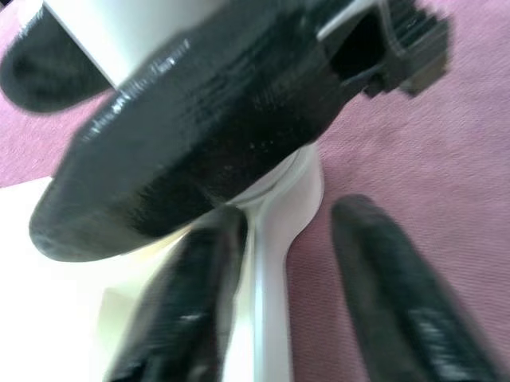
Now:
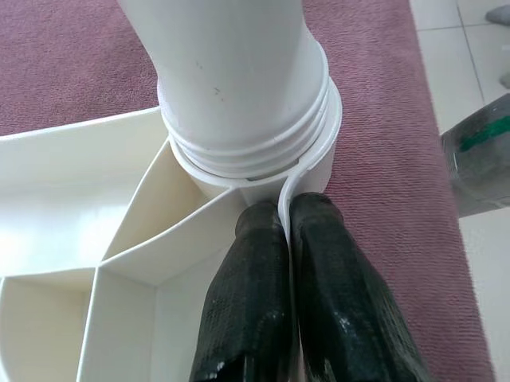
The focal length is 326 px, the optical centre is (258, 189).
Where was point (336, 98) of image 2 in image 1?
moved
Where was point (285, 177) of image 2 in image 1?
moved
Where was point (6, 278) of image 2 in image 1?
out of view
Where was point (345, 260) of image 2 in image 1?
on the gripper
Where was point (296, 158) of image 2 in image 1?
moved
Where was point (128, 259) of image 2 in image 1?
out of view
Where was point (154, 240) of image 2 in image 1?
out of view
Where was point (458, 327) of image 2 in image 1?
out of view
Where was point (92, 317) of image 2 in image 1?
out of view
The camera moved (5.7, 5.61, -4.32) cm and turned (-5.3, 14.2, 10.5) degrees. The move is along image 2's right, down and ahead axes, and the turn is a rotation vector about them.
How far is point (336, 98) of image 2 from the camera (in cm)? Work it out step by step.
Match in image 1: it moved, so can't triangulate
Depth by eye ≈ 9.9 cm
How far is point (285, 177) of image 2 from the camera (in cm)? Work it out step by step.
Match in image 1: it moved, so can't triangulate
Depth by eye ≈ 8.8 cm
